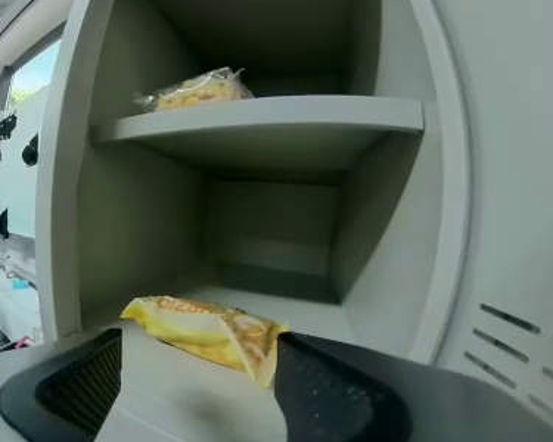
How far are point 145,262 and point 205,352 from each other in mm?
194

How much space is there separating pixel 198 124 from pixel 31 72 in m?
2.446

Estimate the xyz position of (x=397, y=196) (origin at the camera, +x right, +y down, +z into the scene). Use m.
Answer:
(0.103, -0.020, 0.193)

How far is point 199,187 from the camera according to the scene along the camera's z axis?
464 mm

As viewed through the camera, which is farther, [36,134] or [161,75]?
[36,134]

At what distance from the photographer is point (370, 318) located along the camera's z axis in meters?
0.216

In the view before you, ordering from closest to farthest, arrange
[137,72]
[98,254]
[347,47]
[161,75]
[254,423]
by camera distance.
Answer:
[254,423]
[98,254]
[137,72]
[161,75]
[347,47]

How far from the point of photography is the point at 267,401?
5.44 inches

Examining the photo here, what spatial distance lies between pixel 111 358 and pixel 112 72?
275 millimetres

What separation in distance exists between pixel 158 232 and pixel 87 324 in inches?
7.33

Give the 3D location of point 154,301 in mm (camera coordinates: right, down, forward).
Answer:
(-102, 71, 165)

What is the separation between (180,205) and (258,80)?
34.6 centimetres

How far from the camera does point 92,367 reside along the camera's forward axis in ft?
0.153

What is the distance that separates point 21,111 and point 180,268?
2204 millimetres

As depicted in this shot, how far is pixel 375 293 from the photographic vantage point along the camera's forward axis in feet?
0.710

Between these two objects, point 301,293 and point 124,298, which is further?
point 301,293

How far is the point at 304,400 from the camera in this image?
2.74 inches

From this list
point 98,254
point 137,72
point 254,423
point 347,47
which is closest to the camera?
point 254,423

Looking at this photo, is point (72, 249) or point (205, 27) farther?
point (205, 27)

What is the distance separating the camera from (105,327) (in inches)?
6.21

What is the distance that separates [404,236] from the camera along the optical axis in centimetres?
17.2

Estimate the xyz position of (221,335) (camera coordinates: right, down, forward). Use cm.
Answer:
(-3.8, 8.9, 15.9)

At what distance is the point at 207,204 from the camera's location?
516 millimetres
